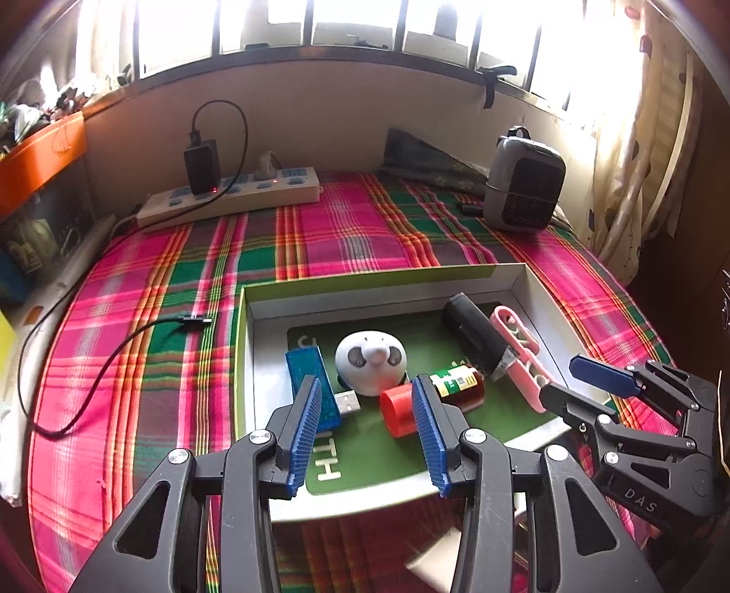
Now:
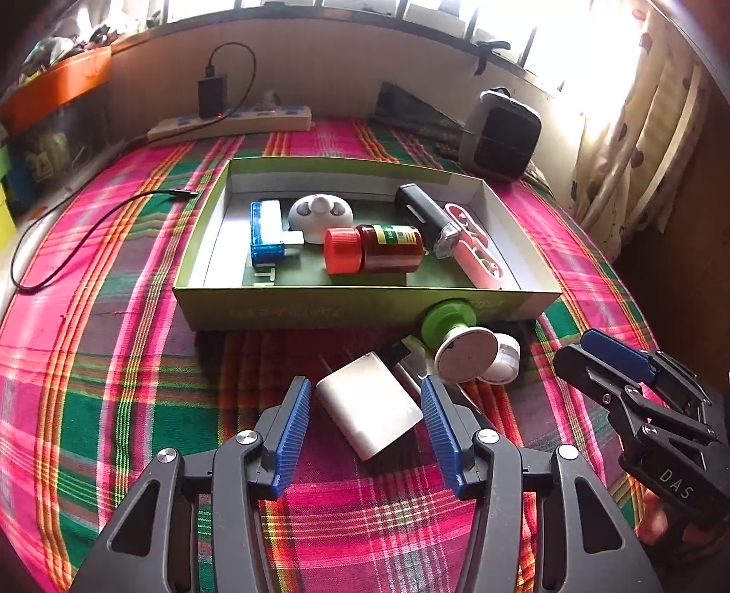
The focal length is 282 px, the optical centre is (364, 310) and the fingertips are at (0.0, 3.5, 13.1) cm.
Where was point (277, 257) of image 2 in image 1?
[333, 426]
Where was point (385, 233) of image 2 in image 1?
[446, 384]
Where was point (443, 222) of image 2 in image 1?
[500, 349]
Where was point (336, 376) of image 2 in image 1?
[425, 560]
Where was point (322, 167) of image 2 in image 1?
[356, 284]
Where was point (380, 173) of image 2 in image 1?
[420, 280]
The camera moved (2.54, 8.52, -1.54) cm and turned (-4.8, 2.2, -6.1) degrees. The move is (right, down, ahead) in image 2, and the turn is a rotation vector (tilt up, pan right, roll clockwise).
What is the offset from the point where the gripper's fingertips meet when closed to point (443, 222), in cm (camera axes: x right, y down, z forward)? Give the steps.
In image 1: (500, 349)
Lens distortion: too large to triangulate
Depth ≈ 19.4 cm
Right of the camera ≈ 5.8 cm
Down from the camera ≈ -6.4 cm
Offset = (right, down, depth) - fingertips = (5.8, -6.4, 19.4) - (0.0, 3.5, 13.1) = (5.8, -9.9, 6.3) cm
Between the fingers? no
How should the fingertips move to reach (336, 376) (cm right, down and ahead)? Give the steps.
In image 1: (425, 560)
Lens distortion: too large to triangulate
Depth ≈ 12.0 cm
Right of the camera = (x - centre x) * depth / focal length = (336 - 364) * 12.0 / 282 = -1.2 cm
Down from the camera = (y - centre y) * depth / focal length = (376 - 310) * 12.0 / 282 = 2.8 cm
Offset = (right, down, depth) - fingertips = (-1.2, 2.8, 12.0) - (0.0, 3.5, 13.1) = (-1.2, -0.7, -1.1) cm
Between the fingers? yes
